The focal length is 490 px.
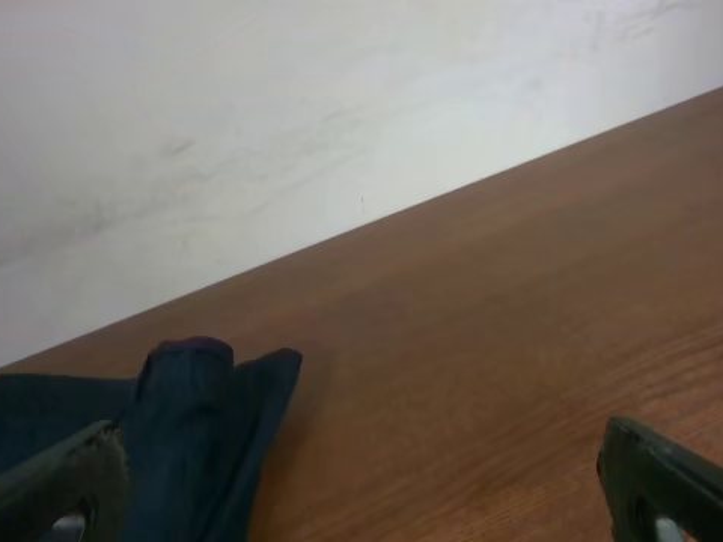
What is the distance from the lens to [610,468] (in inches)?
3.59

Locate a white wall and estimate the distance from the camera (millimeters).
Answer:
(184, 136), 556 millimeters

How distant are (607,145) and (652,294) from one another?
0.347 m

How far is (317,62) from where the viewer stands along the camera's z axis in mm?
562

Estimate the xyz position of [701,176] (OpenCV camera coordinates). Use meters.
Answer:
(0.357, -0.099, 0.507)

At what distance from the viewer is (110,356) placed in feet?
1.763

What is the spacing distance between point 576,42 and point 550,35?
0.133 ft

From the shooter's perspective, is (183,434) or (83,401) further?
(83,401)

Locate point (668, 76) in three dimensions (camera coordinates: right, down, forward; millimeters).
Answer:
(435, -277, 684)

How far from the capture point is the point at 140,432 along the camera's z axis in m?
0.268

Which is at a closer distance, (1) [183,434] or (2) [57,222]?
(1) [183,434]

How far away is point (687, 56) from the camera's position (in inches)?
26.80

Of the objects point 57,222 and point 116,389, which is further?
point 57,222

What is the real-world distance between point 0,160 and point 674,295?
0.655 metres

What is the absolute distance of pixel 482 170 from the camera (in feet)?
2.185

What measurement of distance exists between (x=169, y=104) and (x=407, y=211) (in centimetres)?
31.0

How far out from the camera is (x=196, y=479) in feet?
0.880

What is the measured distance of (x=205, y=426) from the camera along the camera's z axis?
0.956 ft
